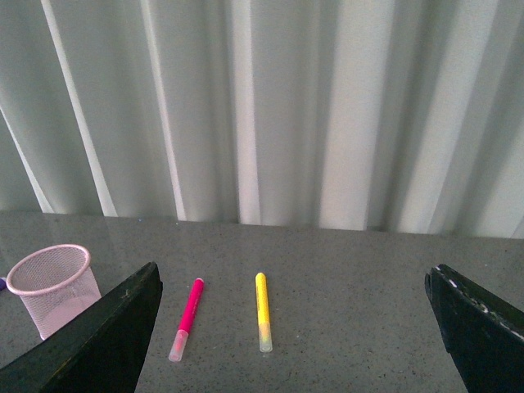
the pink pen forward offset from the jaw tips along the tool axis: 19.1 centimeters
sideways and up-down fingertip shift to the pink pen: left by 11.1 centimeters; down by 28.7 centimeters
